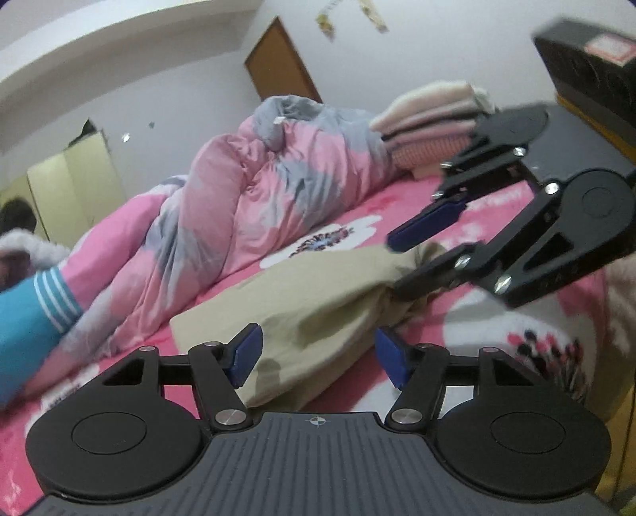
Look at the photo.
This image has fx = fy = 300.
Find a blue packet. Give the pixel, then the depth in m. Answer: The camera can't see the blue packet from here.
How far off is the pink flowered bedsheet @ (468, 318) from whoever took this picture, in m? Round it. Answer: 0.19 m
